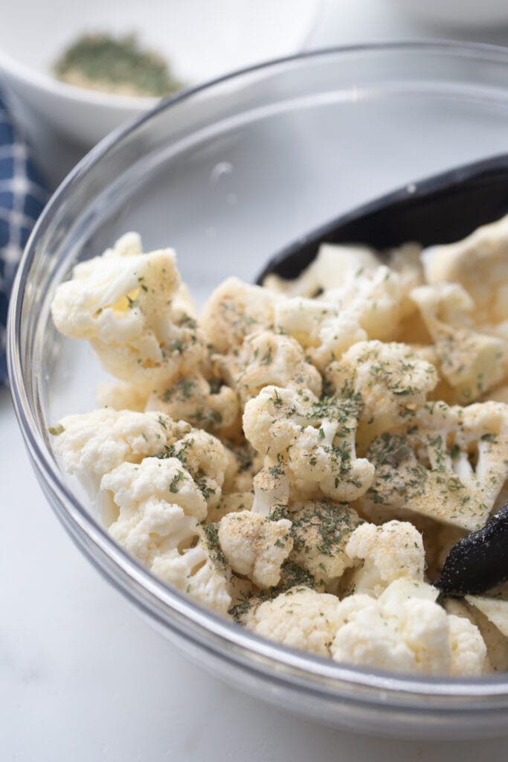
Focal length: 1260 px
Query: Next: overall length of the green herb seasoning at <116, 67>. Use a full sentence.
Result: The object referred to as the green herb seasoning at <116, 67> is roughly 59 millimeters long.
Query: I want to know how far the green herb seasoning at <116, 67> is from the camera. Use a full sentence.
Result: The distance between the lens and the green herb seasoning at <116, 67> is 599 millimeters.
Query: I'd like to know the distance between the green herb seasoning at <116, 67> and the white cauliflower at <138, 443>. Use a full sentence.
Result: Going straight from the green herb seasoning at <116, 67> to the white cauliflower at <138, 443> covers 268 millimeters.
